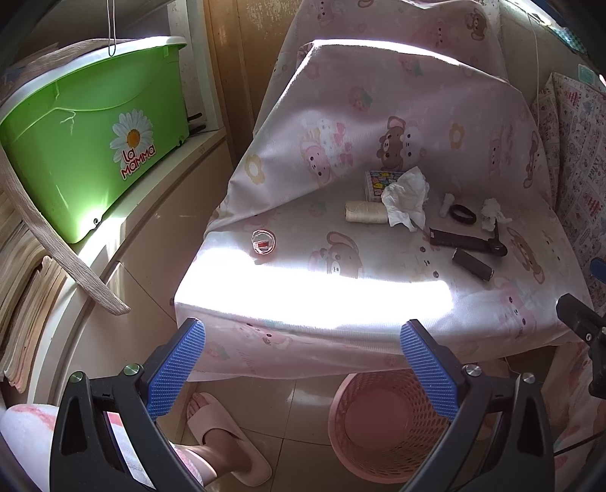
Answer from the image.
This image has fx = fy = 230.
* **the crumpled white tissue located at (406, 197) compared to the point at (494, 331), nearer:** point at (494, 331)
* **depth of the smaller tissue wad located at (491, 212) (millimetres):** 237
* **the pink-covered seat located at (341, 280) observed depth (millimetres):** 207
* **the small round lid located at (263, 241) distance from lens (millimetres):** 233
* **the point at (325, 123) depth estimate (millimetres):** 224
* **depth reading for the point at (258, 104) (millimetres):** 612
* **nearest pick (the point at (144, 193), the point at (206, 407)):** point at (144, 193)
